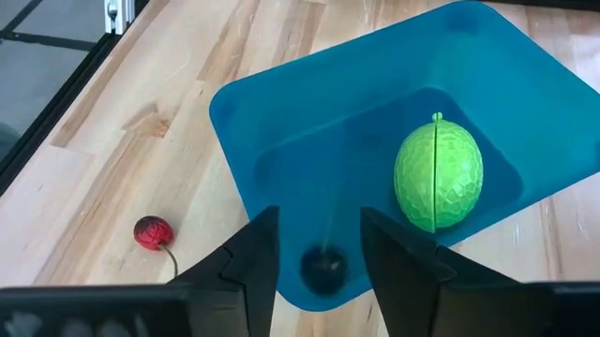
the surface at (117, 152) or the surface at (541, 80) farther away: surface at (117, 152)
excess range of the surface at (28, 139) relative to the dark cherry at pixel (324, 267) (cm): 5.7
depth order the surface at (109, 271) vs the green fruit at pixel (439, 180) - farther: surface at (109, 271)
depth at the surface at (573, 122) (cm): 16.2
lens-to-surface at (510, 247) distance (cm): 18.2
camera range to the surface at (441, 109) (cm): 23.1
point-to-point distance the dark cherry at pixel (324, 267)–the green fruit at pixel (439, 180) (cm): 8.2
